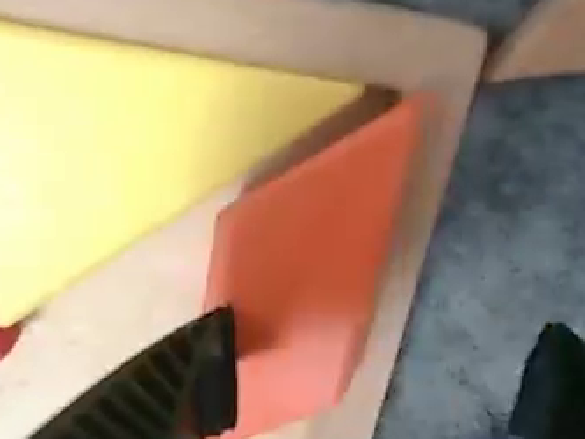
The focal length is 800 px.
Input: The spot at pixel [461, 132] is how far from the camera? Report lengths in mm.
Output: 111 mm.
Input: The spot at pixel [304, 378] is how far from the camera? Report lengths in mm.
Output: 125 mm.
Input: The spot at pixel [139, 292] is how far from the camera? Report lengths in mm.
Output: 131 mm.
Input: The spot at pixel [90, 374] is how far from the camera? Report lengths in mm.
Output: 139 mm.
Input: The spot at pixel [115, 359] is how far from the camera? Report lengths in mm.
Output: 137 mm.
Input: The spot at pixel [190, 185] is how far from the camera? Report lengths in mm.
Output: 115 mm.
